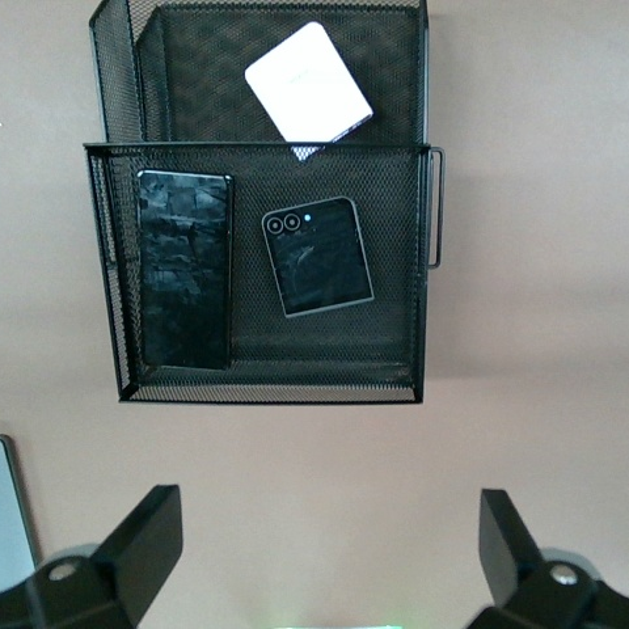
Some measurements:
Q: Which would the camera see as farther away: the pale phone seen at (309, 80) or the slab phone seen at (184, 270)? Answer in a sentence.
A: Comparing the slab phone seen at (184, 270) and the pale phone seen at (309, 80), the more distant object is the pale phone.
Q: Teleop here, how wide is the black flip phone seen at (319, 256) so I can set the jaws? (in cm) Answer in a sentence.
A: The real width of the black flip phone seen at (319, 256) is roughly 7.0 centimetres.
Q: Could you estimate how far the black flip phone seen at (319, 256) is from the camera? (in cm) Answer in a sentence.
A: From the lens, the black flip phone seen at (319, 256) is about 38.9 centimetres away.
